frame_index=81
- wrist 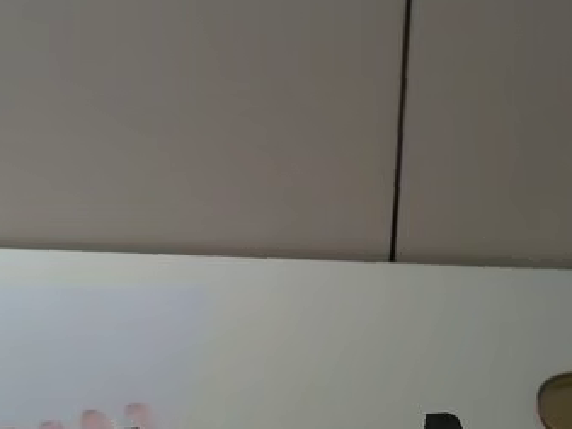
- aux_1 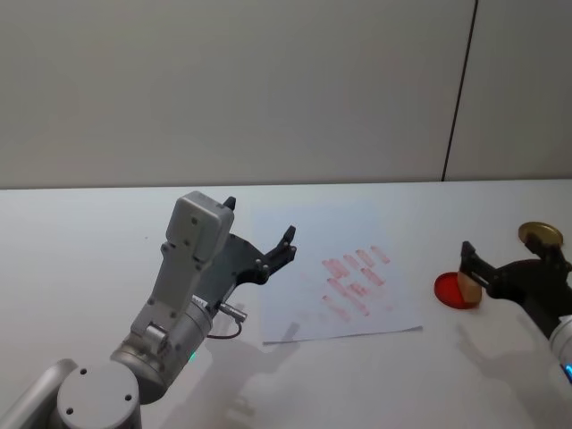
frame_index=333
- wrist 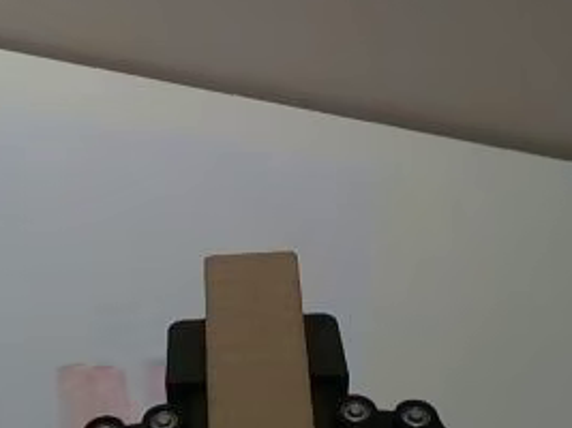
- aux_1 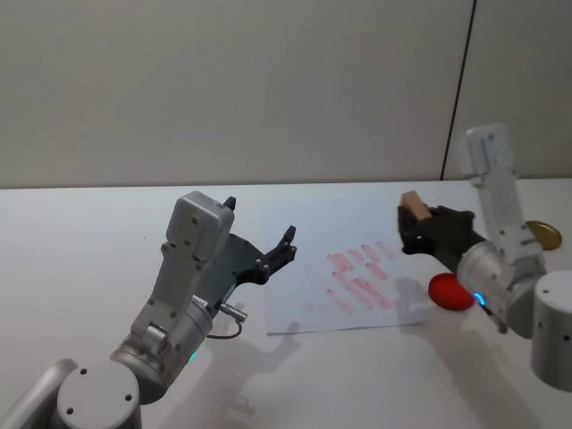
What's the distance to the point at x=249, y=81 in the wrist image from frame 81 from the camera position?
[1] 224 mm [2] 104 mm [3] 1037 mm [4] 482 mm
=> 4
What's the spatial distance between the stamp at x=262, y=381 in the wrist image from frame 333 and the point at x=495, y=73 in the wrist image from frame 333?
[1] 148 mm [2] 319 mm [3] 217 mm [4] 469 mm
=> 2
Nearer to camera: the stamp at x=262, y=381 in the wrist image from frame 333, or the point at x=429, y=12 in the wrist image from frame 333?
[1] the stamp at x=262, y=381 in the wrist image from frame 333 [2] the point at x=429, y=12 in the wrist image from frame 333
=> 1
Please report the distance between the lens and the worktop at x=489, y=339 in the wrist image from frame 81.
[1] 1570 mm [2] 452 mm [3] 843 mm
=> 2
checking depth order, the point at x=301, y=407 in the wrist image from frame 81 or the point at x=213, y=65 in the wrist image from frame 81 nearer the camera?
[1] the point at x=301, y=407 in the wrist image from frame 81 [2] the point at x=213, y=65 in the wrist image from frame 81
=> 1
